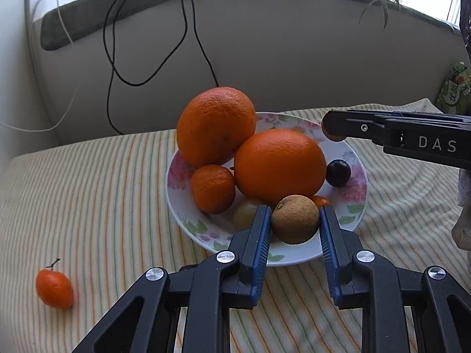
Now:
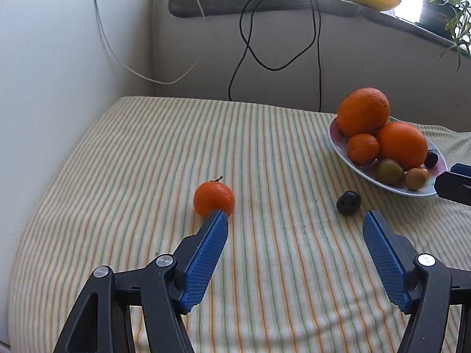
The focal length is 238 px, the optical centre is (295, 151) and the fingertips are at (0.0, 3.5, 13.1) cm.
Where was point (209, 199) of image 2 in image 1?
[43, 293]
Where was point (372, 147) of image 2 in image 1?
[217, 188]
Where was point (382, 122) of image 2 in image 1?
[239, 138]
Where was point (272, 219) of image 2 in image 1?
[109, 304]
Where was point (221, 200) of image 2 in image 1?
[52, 293]
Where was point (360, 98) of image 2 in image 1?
[191, 112]
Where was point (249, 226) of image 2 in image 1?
[90, 315]
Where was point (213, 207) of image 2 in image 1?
[48, 301]
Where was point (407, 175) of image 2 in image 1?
[274, 220]
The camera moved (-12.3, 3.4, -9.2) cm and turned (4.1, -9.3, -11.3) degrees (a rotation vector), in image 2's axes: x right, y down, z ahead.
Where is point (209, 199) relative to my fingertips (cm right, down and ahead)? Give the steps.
In image 1: (43, 293)
Lens distortion: too large to triangulate
Depth ≈ 18.8 cm
Right of the camera ≈ -7.2 cm
Down from the camera ≈ 4.0 cm
From the fingertips = (right, down, depth) − fingertips = (-7.2, 4.0, 18.8) − (0.0, 3.5, 13.1) = (-7.2, 0.5, 5.7) cm
Between the fingers? no
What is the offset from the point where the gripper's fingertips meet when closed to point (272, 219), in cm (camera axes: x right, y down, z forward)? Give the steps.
In image 1: (109, 304)
Lens distortion: too large to triangulate
Depth ≈ 21.7 cm
Right of the camera ≈ -2.1 cm
Down from the camera ≈ 6.4 cm
From the fingertips = (right, down, depth) − fingertips = (-2.1, 6.4, 21.7) − (0.0, 3.5, 13.1) = (-2.1, 2.9, 8.6) cm
Between the fingers? no
